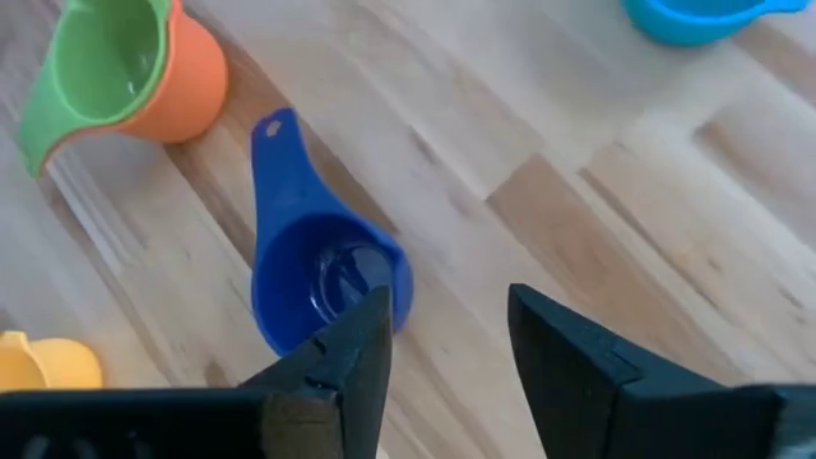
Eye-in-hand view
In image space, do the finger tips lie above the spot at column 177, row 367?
yes
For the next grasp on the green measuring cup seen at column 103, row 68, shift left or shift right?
left
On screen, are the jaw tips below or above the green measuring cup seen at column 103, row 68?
below
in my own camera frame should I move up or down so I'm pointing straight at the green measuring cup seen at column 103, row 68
up
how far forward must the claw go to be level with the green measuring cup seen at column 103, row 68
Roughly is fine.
0.18 metres
